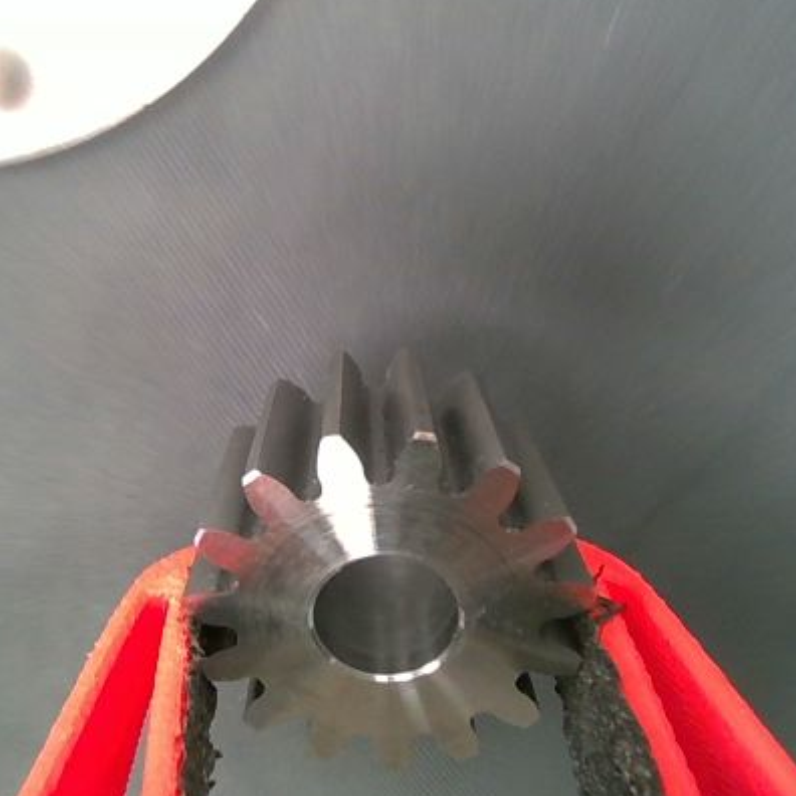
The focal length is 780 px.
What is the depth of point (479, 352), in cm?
13.1
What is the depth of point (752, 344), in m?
0.125
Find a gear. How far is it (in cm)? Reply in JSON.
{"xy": [380, 608], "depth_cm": 7.9}
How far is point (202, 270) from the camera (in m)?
0.131
